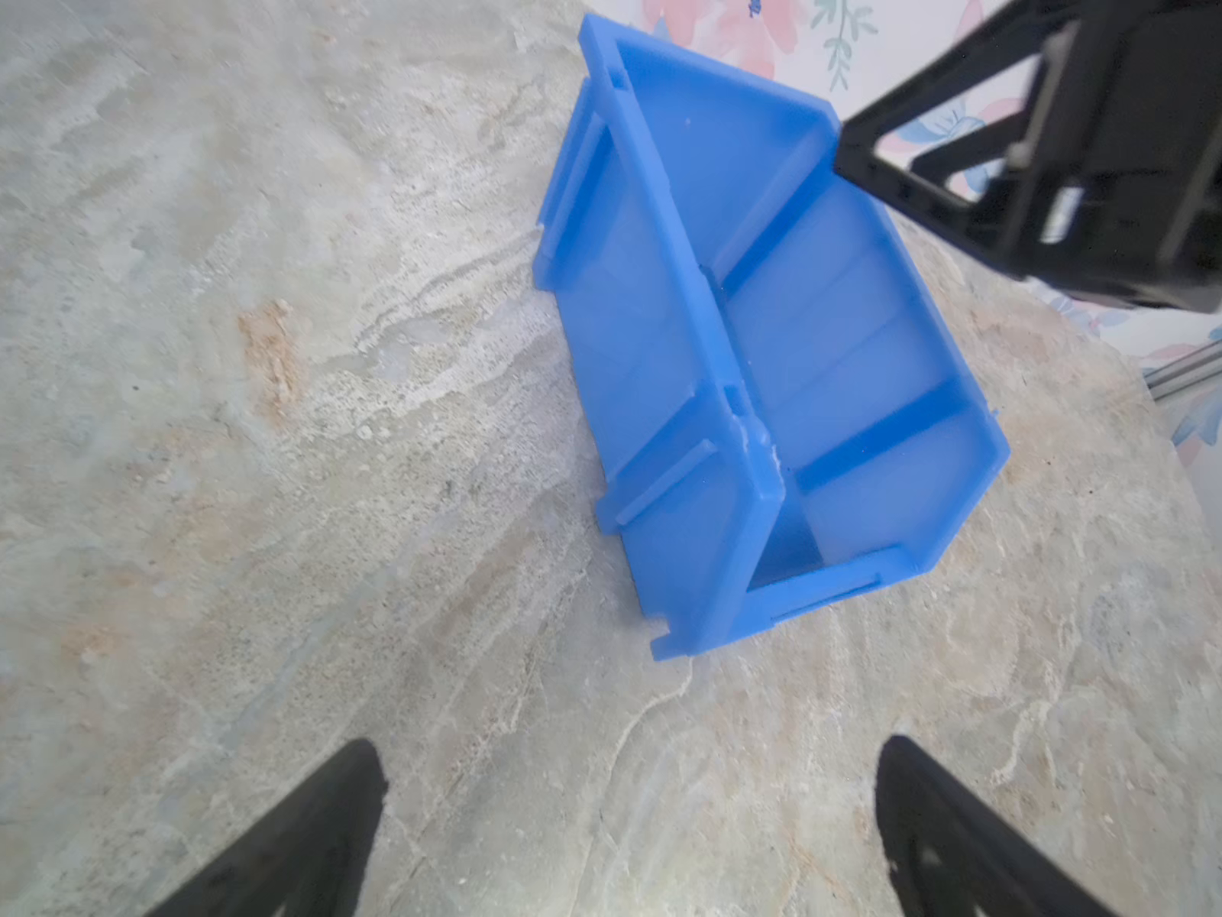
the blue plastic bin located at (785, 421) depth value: 12.5 in
